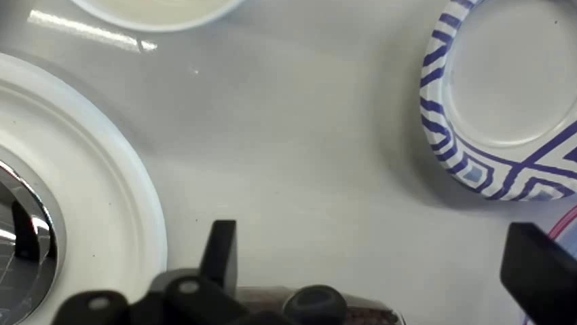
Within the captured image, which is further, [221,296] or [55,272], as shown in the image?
[55,272]

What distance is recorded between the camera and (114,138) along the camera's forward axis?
0.275 meters

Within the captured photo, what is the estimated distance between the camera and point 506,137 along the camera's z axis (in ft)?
1.076

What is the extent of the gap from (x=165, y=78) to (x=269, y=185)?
0.091m

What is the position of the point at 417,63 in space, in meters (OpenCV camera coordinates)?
(0.078, -0.060, 0.309)

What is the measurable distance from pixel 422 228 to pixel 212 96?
0.545 feet

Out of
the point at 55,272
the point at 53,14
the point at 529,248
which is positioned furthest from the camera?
the point at 55,272

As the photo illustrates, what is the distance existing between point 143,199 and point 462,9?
0.203 metres

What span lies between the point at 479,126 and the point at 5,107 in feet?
0.932

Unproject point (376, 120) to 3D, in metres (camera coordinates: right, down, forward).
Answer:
(0.055, -0.026, 0.315)

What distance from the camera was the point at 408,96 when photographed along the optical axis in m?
0.314

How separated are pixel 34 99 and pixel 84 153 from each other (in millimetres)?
40

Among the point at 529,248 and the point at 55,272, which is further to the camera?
the point at 55,272

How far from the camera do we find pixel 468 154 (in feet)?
1.000

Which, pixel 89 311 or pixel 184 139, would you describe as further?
pixel 184 139

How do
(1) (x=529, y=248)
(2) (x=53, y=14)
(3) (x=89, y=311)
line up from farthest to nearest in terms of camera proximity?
(2) (x=53, y=14), (1) (x=529, y=248), (3) (x=89, y=311)

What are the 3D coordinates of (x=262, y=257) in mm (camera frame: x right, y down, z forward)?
(-18, 63, 329)

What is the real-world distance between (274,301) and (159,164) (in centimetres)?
11.0

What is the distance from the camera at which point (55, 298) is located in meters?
0.311

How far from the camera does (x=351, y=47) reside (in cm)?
30.0

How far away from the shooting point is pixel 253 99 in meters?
0.300

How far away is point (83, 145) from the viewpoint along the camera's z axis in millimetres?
285

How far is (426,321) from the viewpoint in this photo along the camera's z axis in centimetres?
36.0
